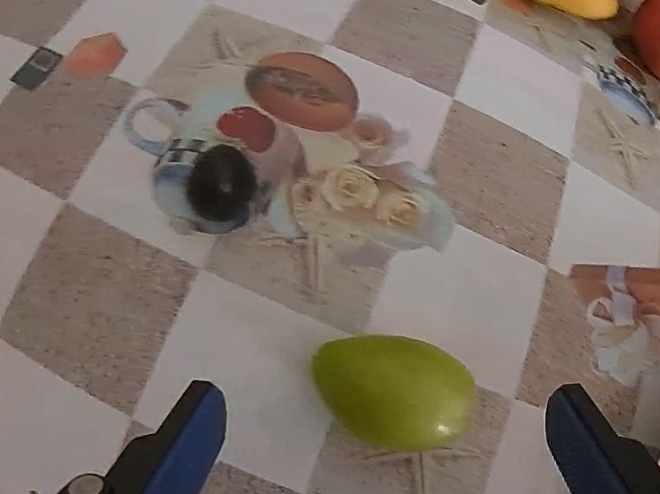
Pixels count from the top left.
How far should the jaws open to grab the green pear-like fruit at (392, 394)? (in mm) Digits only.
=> 51
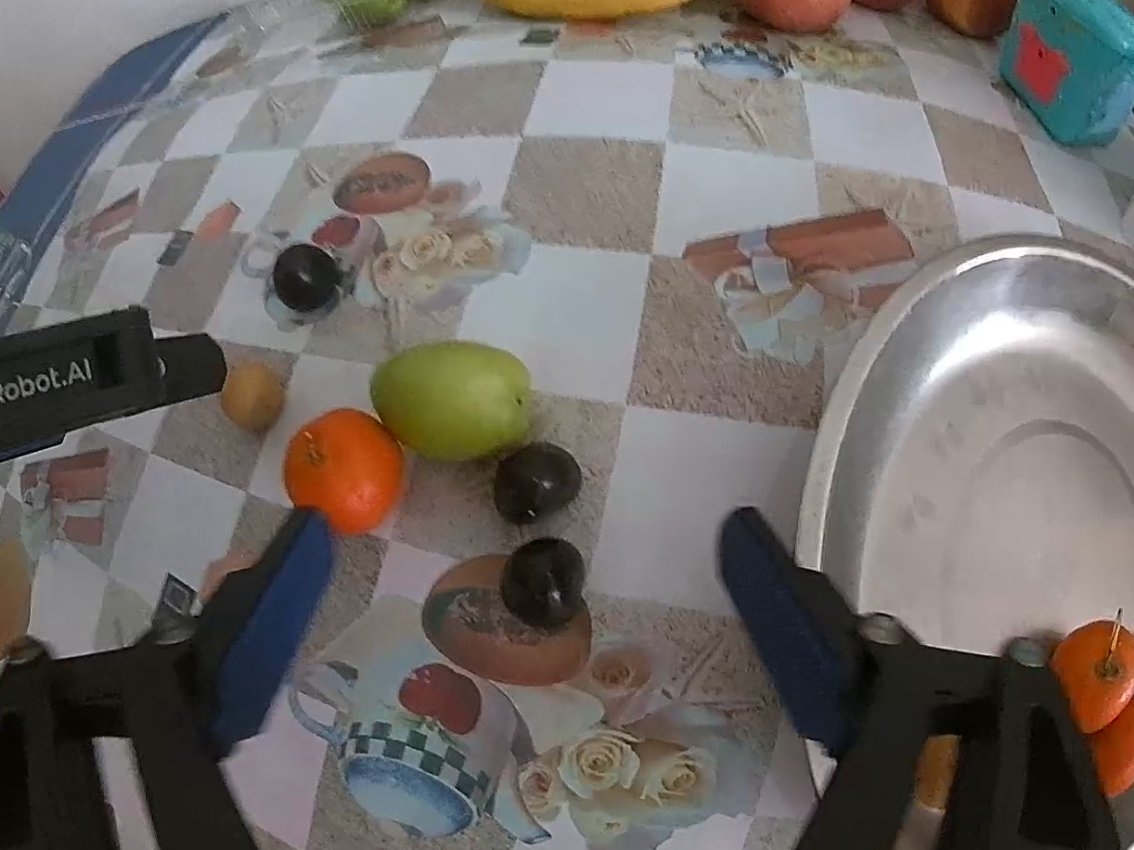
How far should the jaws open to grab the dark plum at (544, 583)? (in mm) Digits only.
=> 23
